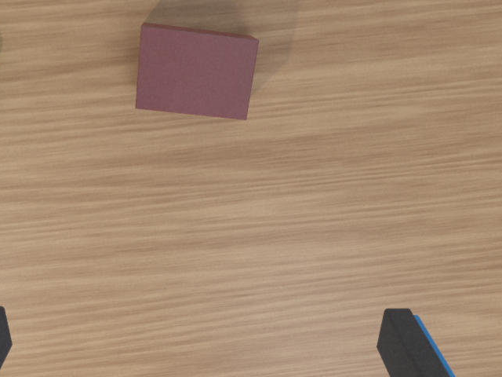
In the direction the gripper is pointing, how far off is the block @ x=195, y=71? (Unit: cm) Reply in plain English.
For the fingertips to be even with the block @ x=195, y=71, the arm must advance 9.2 cm.
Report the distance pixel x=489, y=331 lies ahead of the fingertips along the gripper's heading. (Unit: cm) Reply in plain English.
The fingertips would come level with pixel x=489, y=331 after a forward move of 12.0 cm.
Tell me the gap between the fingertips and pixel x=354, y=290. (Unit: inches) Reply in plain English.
The distance separating pixel x=354, y=290 from the fingertips is 6.5 in.
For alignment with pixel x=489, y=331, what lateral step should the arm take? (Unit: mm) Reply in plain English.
Lining my fingers up with pixel x=489, y=331 takes a sideways move of 179 mm right.
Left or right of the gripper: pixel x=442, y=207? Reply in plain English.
Relative to my fingers, pixel x=442, y=207 is on my right.
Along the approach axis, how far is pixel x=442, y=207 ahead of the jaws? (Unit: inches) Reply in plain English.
Only counting the approach direction, pixel x=442, y=207 is forward of the fingertip plane by 4.7 in.
